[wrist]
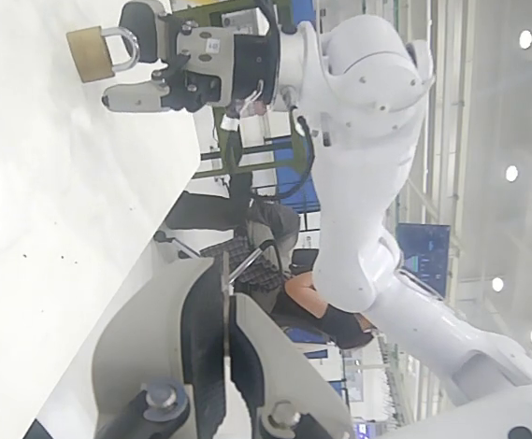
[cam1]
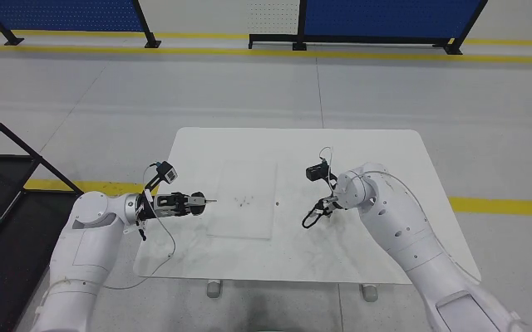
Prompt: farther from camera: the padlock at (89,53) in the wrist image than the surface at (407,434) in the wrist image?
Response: no

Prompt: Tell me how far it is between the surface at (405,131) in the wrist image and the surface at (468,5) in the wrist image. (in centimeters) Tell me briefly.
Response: Looks like 521.9 cm.

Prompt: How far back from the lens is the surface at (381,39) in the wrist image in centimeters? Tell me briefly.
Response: Its depth is about 41.9 cm.

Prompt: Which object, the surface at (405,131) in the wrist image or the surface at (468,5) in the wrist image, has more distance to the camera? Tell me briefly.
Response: Probably the surface at (468,5) in the wrist image.

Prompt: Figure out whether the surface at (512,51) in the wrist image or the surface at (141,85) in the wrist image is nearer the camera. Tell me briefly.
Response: Closer: the surface at (141,85) in the wrist image

